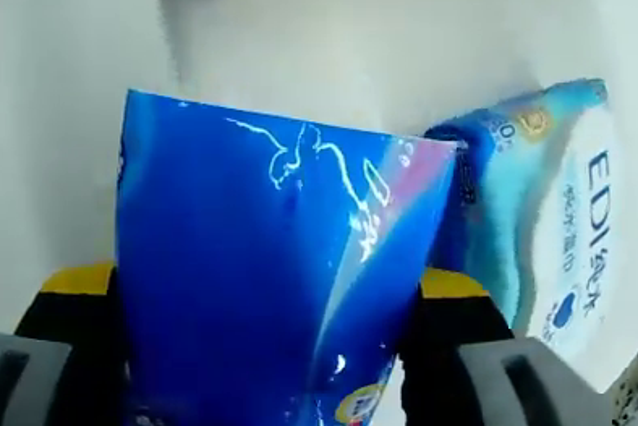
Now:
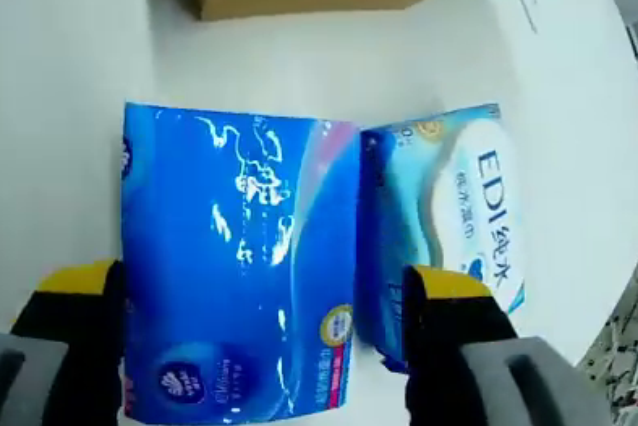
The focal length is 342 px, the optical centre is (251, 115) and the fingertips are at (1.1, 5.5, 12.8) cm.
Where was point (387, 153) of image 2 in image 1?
[484, 162]
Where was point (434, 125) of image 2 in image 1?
[540, 118]
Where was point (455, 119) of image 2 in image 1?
[560, 105]
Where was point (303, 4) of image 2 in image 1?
out of view
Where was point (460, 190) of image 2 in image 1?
[567, 211]
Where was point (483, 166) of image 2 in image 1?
[593, 174]
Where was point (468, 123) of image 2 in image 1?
[579, 116]
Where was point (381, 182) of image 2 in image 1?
[472, 198]
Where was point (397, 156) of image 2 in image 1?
[495, 166]
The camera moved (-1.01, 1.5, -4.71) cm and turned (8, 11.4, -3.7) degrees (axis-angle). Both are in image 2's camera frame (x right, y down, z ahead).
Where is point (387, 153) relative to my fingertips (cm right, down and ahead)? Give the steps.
Match in image 1: (484, 162)
Lens distortion: too large to triangulate
Estimated depth ≈ 14.5 cm
Right of the camera ≈ 6.2 cm
Down from the camera ≈ 1.7 cm
Offset = (right, down, depth) - fingertips = (6.2, 1.7, 14.5) - (1.1, 5.5, 12.8) = (5.1, -3.8, 1.7) cm
Between the fingers? no
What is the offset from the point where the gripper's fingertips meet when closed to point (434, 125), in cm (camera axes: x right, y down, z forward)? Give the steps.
Match in image 1: (540, 118)
Lens distortion: noticeable, but triangulation still works here
Without the rotation = (540, 118) rotated by (-8, -11.4, 3.7) degrees = (440, 177)
Parallax in y = 177 - 125 = 52 px
Pixels from centre = 177 - 115 = 62 px
Depth = (focal length × move down - pixels from centre × move ahead) / parallax = (342 × 1.5 - 62 × (-4.71)) / 52 = (513 - (-292.02)) / 52 = 805.02 / 52 = 15.5 cm
Right of the camera ≈ 9.3 cm
Down from the camera ≈ 0.5 cm
Offset = (right, down, depth) - fingertips = (9.3, 0.5, 15.5) - (1.1, 5.5, 12.8) = (8.2, -5.0, 2.7) cm
Between the fingers? no
